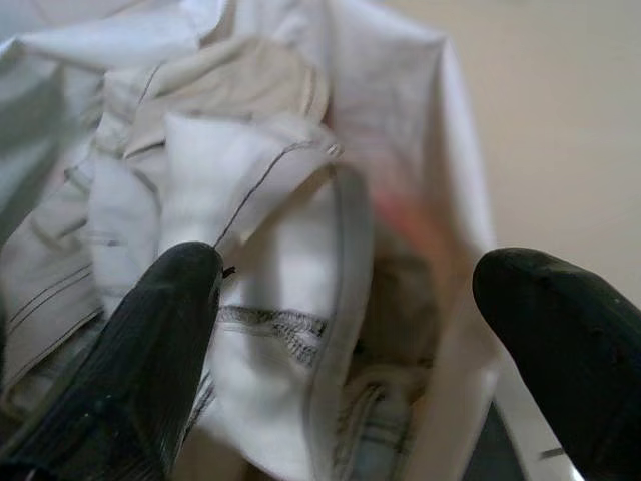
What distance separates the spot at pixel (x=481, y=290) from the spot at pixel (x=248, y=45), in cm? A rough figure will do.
20
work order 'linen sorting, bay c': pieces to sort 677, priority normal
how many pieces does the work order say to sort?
677 pieces
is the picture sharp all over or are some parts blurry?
some parts are blurry
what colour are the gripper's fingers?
black
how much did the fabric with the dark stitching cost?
i can't tell what it cost from a photo.
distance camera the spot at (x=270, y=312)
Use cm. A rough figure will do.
13
